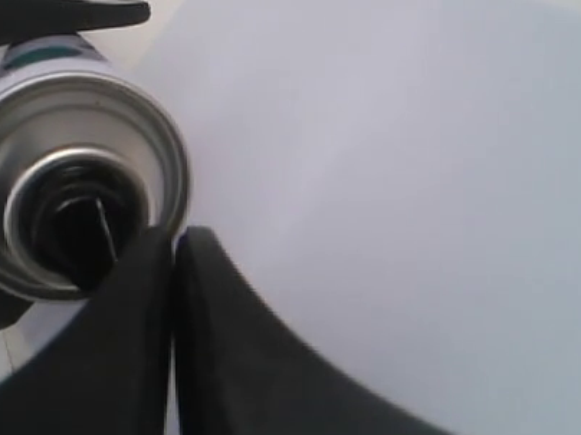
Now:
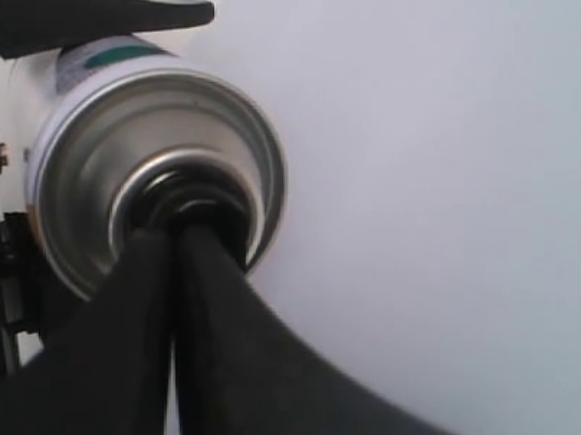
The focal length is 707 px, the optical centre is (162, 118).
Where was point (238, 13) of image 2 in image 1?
[182, 28]
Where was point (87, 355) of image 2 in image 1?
on the gripper
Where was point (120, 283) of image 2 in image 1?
on the gripper
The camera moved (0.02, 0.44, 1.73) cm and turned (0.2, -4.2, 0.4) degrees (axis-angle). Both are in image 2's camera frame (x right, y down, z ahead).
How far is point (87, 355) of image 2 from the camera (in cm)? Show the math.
Match in image 1: it moves with the camera, so can't triangulate
Depth ≈ 7.6 cm
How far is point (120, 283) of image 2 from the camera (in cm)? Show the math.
Match in image 1: it moves with the camera, so can't triangulate
Depth ≈ 9.4 cm
